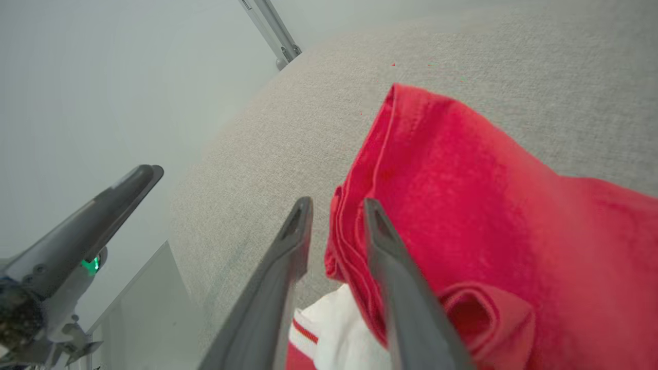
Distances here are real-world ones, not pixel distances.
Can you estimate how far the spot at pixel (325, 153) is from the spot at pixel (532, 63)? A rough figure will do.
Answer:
around 19 centimeters
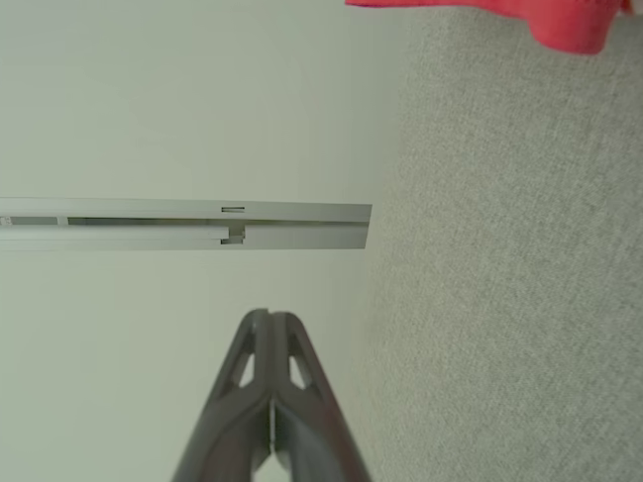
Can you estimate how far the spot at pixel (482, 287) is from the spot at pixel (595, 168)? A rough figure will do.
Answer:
around 8 centimeters
